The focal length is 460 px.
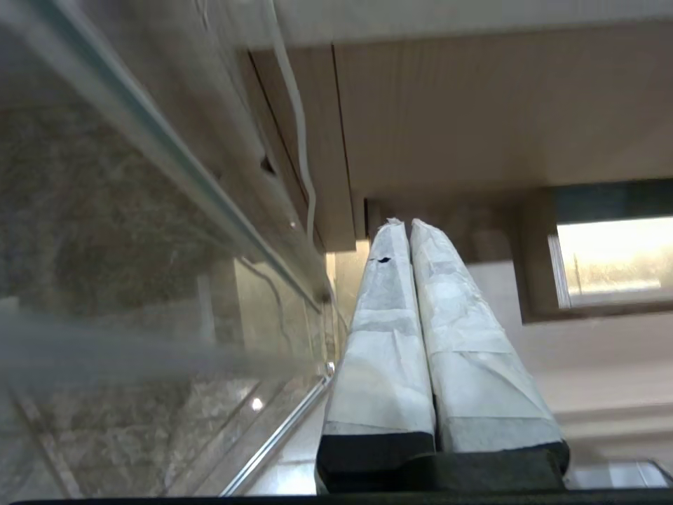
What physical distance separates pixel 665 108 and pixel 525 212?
10.99 inches

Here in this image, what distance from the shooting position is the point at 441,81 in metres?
0.295

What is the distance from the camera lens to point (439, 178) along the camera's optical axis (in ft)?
1.494

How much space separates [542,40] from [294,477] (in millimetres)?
740

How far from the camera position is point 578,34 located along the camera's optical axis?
256 mm

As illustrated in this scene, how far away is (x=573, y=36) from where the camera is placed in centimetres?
25.9

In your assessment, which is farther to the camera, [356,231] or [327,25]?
[356,231]

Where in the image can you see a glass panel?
(130,211)

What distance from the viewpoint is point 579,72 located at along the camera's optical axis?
0.965ft

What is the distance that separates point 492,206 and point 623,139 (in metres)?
0.259

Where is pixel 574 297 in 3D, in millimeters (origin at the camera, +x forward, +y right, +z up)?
(543, 294, -57)

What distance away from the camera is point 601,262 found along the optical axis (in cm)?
65.3

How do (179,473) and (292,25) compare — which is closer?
(292,25)

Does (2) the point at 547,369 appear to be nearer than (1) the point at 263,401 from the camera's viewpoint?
Yes

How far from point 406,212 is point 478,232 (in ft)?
0.361

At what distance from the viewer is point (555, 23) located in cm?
24.9

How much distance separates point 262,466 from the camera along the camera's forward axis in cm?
75.6

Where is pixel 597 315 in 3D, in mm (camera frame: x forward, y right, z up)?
(621, 371, -92)
